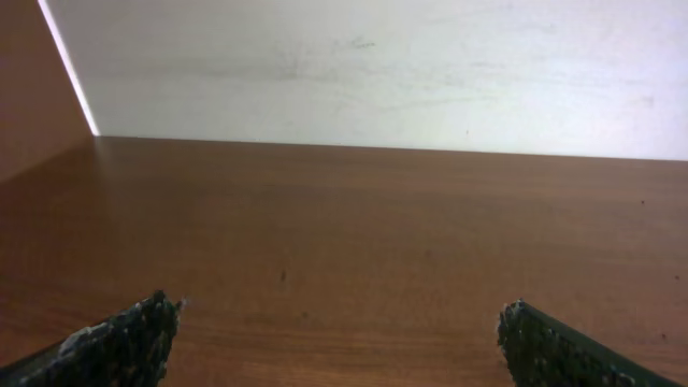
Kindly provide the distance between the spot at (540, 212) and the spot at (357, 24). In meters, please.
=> Best guess: 0.375 m.
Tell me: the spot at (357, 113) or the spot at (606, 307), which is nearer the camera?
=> The spot at (606, 307) is closest.
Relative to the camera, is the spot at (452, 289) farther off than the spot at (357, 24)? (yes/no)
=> No
